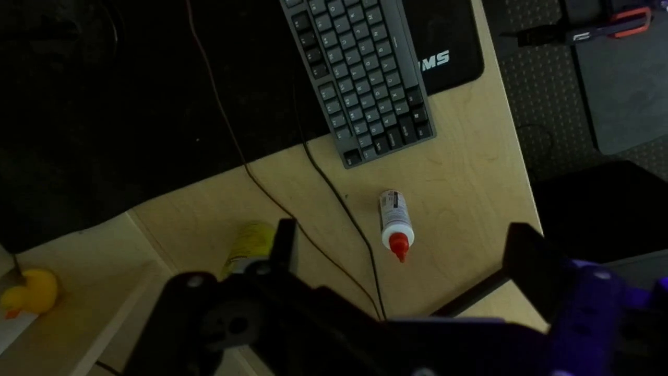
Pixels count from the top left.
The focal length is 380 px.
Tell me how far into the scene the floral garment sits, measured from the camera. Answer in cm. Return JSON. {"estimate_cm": null}
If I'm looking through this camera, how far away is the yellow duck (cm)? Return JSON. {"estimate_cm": 63.1}
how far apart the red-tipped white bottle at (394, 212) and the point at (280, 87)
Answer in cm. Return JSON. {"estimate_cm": 22.4}
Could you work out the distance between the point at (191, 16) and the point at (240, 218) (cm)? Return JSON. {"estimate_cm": 28.9}
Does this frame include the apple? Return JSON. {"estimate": false}
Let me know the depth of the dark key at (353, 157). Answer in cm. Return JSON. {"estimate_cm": 50.7}
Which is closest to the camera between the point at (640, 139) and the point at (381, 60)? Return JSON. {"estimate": "point at (381, 60)"}
